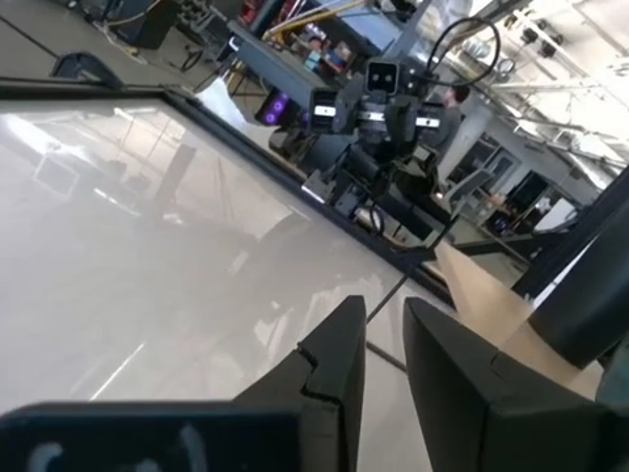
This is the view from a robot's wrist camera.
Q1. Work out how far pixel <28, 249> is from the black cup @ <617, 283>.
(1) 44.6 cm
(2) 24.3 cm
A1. 1

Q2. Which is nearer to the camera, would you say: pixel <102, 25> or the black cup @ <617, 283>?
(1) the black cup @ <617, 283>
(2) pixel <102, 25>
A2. 1

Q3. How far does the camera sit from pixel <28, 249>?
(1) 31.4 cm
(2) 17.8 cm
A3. 1

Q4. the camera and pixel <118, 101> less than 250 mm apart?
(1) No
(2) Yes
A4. 1

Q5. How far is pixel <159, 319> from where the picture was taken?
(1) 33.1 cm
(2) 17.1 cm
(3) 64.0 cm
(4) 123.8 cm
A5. 1

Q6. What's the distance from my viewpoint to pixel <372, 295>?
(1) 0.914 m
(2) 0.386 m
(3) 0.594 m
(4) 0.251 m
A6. 3

